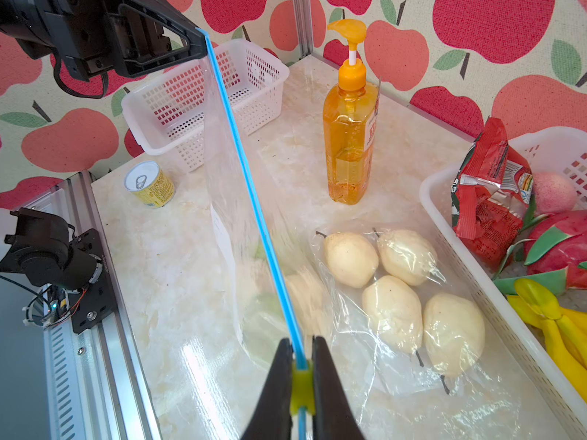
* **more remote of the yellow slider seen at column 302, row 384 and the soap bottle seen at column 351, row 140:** the soap bottle
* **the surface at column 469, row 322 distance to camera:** 0.287 metres
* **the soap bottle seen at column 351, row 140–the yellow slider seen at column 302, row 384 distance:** 0.317 metres
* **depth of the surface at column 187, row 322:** 0.413 metres
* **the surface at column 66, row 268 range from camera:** 0.421 metres
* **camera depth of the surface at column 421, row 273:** 0.328 metres
